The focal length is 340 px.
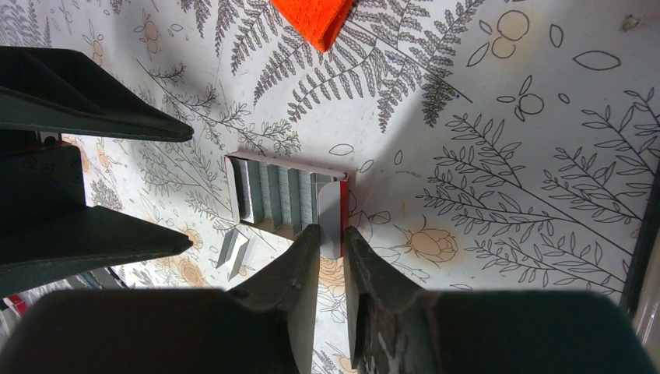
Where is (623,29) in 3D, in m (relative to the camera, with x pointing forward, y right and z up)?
(0.088, 0.076, 0.042)

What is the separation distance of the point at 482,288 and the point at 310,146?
0.312ft

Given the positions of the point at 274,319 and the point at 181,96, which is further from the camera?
the point at 181,96

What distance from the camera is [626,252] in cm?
10.6

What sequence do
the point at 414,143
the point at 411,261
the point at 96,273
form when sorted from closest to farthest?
1. the point at 414,143
2. the point at 411,261
3. the point at 96,273

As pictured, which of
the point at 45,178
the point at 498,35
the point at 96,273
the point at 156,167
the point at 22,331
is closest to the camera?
the point at 22,331

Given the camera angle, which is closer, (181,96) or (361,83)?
(361,83)

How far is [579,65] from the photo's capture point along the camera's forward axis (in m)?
0.095

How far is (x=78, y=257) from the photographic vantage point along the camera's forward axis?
6.31 inches

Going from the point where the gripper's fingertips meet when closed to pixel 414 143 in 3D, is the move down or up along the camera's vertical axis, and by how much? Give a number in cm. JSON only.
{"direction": "up", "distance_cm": 3.6}

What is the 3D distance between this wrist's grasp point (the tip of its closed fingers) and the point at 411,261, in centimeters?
3.8

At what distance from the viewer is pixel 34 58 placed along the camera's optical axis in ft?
0.492

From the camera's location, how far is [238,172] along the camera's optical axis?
175 mm

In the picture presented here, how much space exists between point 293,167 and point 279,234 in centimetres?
3.9

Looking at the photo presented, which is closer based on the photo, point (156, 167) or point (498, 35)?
point (498, 35)

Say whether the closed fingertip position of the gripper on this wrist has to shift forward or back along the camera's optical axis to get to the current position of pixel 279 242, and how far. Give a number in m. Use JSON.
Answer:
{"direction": "forward", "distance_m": 0.043}

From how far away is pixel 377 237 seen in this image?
6.08 inches

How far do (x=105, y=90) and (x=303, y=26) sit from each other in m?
0.110

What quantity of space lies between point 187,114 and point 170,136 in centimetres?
4.4

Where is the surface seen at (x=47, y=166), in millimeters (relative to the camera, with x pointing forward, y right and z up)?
(179, -154, 13)

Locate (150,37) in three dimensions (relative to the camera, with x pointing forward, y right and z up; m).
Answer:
(0.184, -0.101, 0.085)

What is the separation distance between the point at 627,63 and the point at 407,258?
100 millimetres

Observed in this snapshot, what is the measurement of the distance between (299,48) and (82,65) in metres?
0.115

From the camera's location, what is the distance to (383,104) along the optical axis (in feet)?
0.426

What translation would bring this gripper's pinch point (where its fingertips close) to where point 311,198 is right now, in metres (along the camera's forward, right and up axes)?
(0.010, -0.009, 0.015)

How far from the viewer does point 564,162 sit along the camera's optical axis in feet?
0.346

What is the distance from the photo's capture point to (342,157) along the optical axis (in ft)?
0.487
